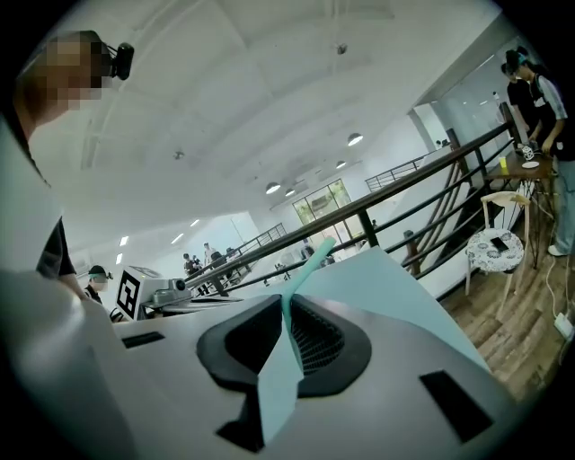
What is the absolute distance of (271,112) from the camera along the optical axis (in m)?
2.794

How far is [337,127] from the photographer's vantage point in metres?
4.328

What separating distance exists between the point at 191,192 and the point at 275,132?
119.76 inches

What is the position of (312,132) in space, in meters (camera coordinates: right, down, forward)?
(0.942, -3.448, 4.216)

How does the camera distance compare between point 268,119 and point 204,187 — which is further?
point 204,187

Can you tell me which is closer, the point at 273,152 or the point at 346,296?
the point at 346,296

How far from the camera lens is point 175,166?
2673 mm

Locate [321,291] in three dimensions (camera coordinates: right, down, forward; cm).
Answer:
(17.6, 31.6, 63.1)

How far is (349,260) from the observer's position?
30.04 inches

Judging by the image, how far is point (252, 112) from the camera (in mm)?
2536

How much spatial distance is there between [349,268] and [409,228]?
2311 millimetres

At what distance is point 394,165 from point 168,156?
7.067m

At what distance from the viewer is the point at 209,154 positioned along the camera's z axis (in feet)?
10.270

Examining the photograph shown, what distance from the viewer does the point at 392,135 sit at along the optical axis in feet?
10.378

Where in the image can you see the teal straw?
(304, 269)

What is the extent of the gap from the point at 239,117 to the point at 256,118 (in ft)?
1.538

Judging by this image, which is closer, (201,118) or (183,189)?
(201,118)

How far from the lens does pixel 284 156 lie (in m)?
5.005
